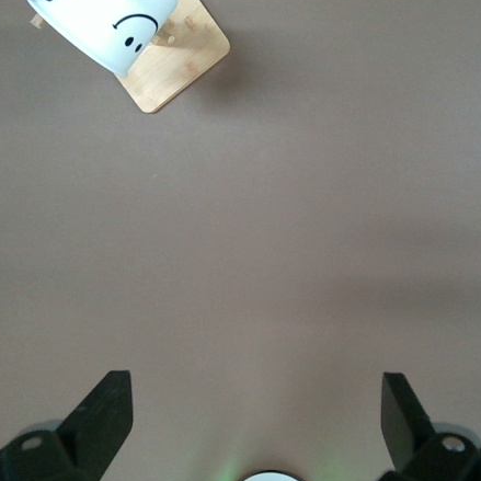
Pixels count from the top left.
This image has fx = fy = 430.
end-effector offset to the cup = 5.0in to the left, 8.8in up, 7.4in forward
